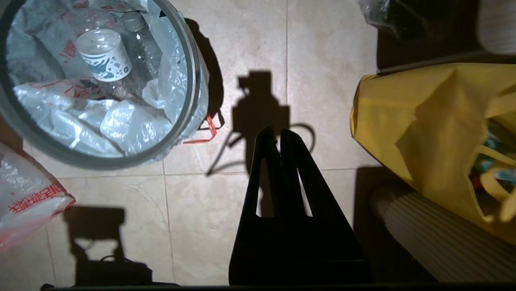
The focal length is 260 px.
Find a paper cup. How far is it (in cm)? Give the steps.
Pixel: (104, 55)
Edge pixels: (85, 62), (124, 47)
Span in pixels = √((124 - 85)² + (62 - 47)²) = 42 px
Actual span ≈ 6.1 cm
Depth = focal length × actual span / span in pixels = 260 × 6.1 / 42 = 37.8 cm
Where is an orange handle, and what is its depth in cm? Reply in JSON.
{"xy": [214, 131], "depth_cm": 62.6}
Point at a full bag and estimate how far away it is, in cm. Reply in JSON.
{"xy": [121, 121], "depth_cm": 38.3}
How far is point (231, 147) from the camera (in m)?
0.637
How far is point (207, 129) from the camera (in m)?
0.627
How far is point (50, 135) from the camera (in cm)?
34.8
